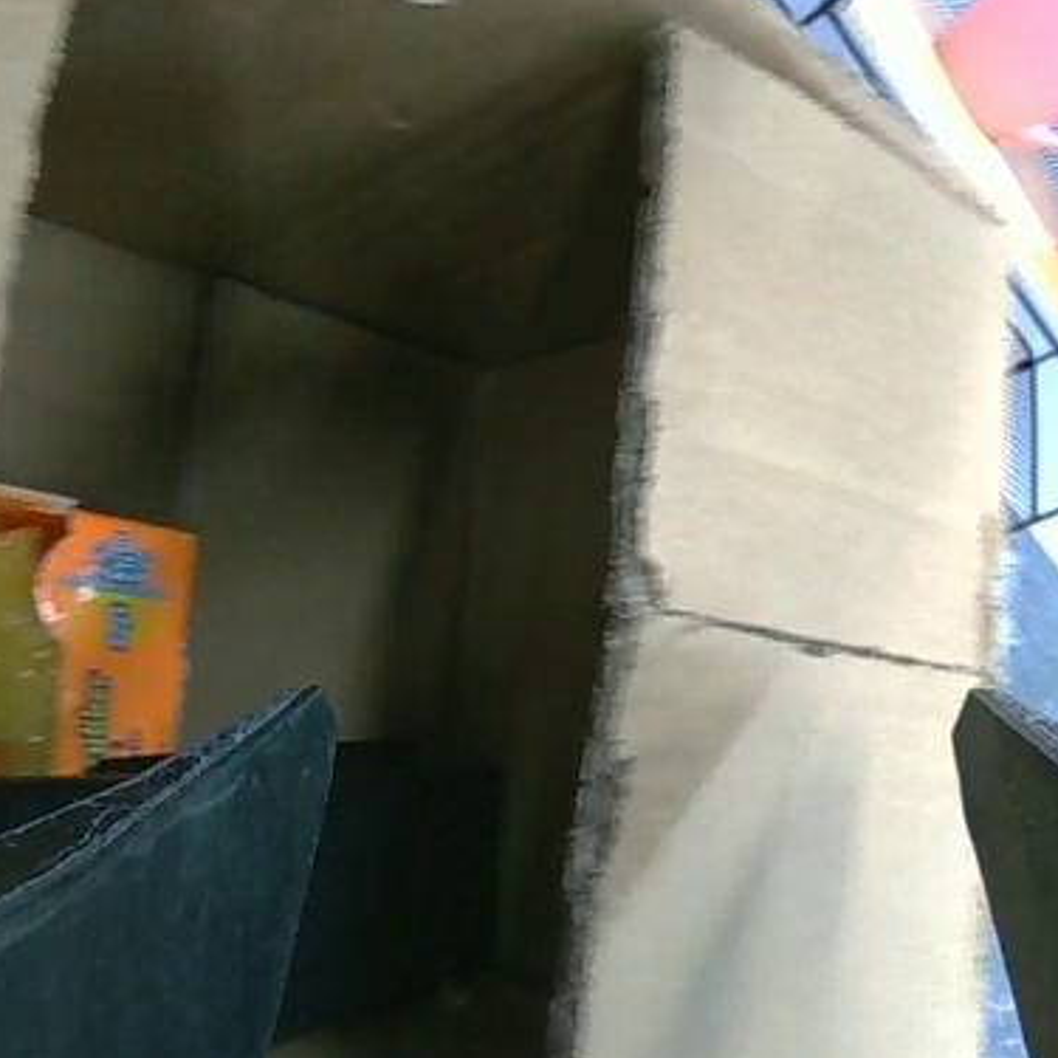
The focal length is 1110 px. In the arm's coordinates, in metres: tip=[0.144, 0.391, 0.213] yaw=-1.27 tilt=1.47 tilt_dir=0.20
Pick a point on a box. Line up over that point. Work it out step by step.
Box: at (469, 272)
Spot straight below the gripper: (640, 710)
Offset right in the picture ≈ 0.004 m
Offset up in the picture ≈ 0.134 m
Picture right, in the arm's axes = (cos(yaw), sin(yaw)) = (cos(-1.27), sin(-1.27)) = (0.296, -0.955)
Picture up, in the arm's axes = (-sin(yaw), cos(yaw)) = (0.955, 0.296)
Move = offset right · picture right + offset up · picture up = 0.004 · (0.296, -0.955) + 0.134 · (0.955, 0.296) = (0.129, 0.036) m
New position = tip + move = (0.144, 0.391) + (0.129, 0.036) = (0.273, 0.427) m
Distance to move = √(0.129² + 0.036²) = 0.134 m
Lined up before moving (within 0.02 m)? 0.134 ≥ 0.02, so no
